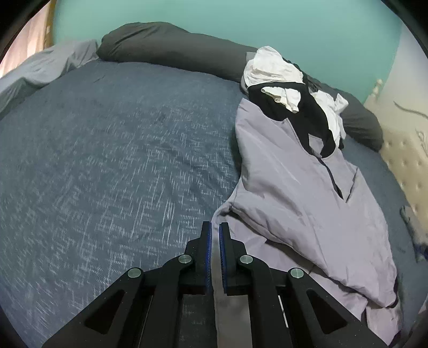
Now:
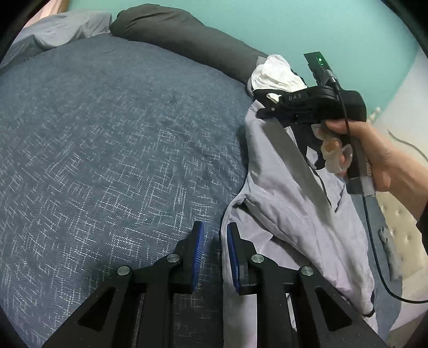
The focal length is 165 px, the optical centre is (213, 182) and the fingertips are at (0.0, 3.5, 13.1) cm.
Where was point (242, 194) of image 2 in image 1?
[227, 203]
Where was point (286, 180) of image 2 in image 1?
[278, 179]
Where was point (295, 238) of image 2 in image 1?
[289, 241]
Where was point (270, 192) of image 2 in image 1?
[261, 195]
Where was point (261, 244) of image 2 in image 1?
[255, 247]
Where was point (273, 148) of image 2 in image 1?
[264, 147]
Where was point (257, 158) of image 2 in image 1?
[245, 162]
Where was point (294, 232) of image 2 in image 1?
[287, 235]
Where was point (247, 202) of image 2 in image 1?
[234, 209]
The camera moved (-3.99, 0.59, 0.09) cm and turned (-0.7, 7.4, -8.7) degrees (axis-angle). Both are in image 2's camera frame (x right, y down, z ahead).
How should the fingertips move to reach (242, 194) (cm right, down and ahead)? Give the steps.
Match in image 1: (227, 203)
Lens distortion: small
Corrected for the turn = (227, 203) rotated by (0.7, -7.4, 8.7) degrees = (203, 201)
Disparity in x = 203 − 242 = -39 px
Pixels from centre = 203 − 213 = -10 px
Depth = (focal length × move right − pixels from centre × move ahead) / disparity = (165 × (-3.99) − (-10) × 0.09) / (-39) = (-658.35 − (-0.9)) / (-39) = -657.45 / (-39) = 16.9 cm
Right of the camera = (x − centre x) × depth / focal length = (242 − 213) × 16.9 / 165 = 3.0 cm
Down from the camera = (y − centre y) × depth / focal length = (194 − 182) × 16.9 / 165 = 1.2 cm
From the fingertips = (right, down, depth) − fingertips = (3.0, 1.2, 16.9) − (0.0, 3.5, 13.1) = (3.0, -2.3, 3.8) cm
Between the fingers? no
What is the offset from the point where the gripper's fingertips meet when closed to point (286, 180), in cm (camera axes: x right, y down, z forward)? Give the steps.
Match in image 1: (278, 179)
Lens distortion: small
Corrected for the turn = (278, 179) rotated by (0.7, -7.4, 8.7) degrees = (254, 185)
Disparity in x = 254 − 286 = -32 px
Pixels from centre = 254 − 213 = 41 px
Depth = (focal length × move right − pixels from centre × move ahead) / disparity = (165 × (-3.99) − 41 × 0.09) / (-32) = (-658.35 − 3.69) / (-32) = -662.04 / (-32) = 20.7 cm
Right of the camera ≈ 9.8 cm
Down from the camera ≈ -0.4 cm
From the fingertips = (right, down, depth) − fingertips = (9.8, -0.4, 20.7) − (0.0, 3.5, 13.1) = (9.8, -3.9, 7.6) cm
Between the fingers? no
